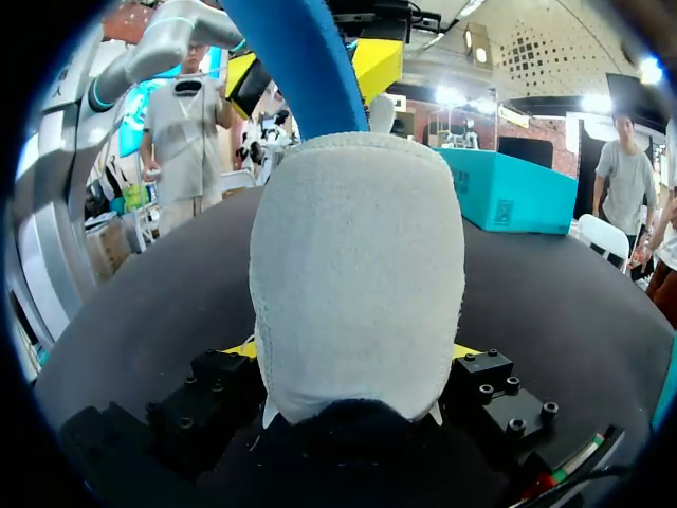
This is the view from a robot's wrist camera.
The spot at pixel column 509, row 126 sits 157.0 in from the camera.
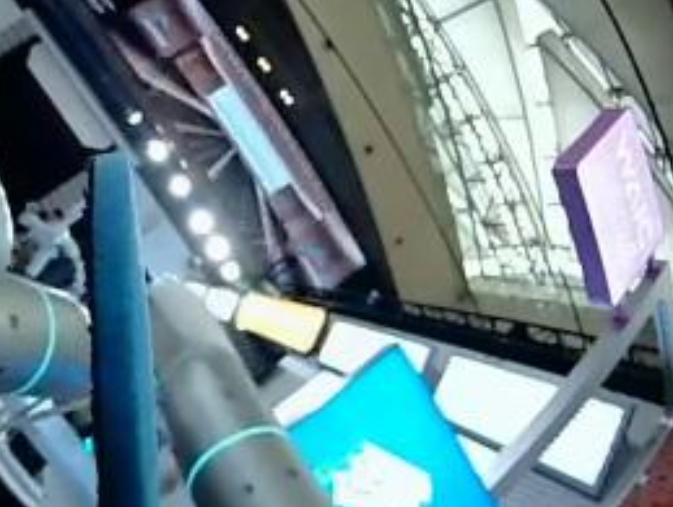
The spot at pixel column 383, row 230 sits 262.2 in from the camera.
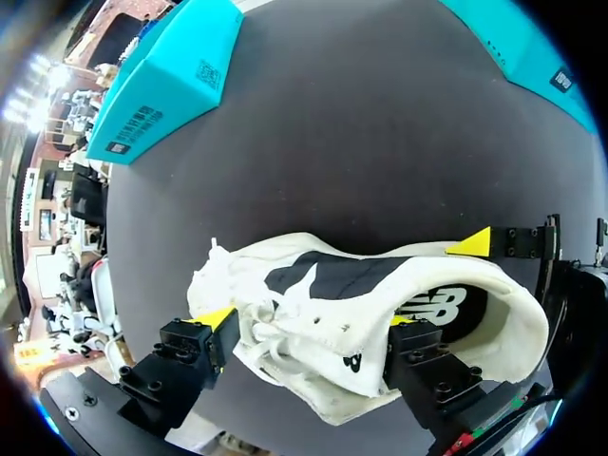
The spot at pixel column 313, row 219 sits 7.3 in from the camera.
